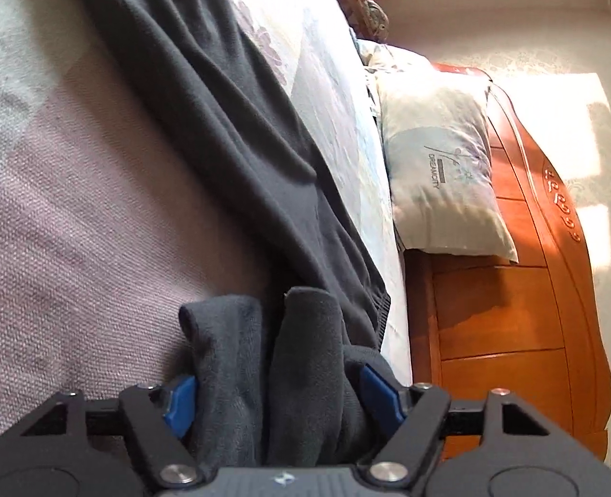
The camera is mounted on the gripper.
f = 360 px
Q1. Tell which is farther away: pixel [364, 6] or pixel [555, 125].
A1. Pixel [364, 6]

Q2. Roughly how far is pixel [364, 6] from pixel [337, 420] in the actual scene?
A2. 194.0cm

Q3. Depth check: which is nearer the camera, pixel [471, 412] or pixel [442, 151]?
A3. Pixel [471, 412]

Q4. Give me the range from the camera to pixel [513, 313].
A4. 87.4cm

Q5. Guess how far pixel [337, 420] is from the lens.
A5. 14.5cm

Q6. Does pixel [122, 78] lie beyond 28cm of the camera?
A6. No

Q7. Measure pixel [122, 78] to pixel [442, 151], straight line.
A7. 93.2cm

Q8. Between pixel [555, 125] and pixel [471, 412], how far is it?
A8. 175.3cm

